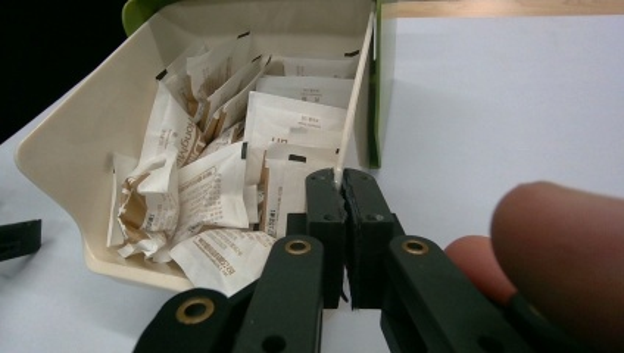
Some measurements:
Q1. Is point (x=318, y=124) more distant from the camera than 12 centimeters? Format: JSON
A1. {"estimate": true}

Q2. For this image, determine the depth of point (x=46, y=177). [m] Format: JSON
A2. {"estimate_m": 0.130}

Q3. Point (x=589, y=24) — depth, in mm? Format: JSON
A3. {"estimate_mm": 319}

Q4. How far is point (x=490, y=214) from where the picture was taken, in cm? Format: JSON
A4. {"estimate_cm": 20.2}

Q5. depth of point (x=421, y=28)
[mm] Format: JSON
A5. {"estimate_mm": 363}

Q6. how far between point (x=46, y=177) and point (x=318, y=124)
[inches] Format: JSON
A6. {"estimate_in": 4.9}

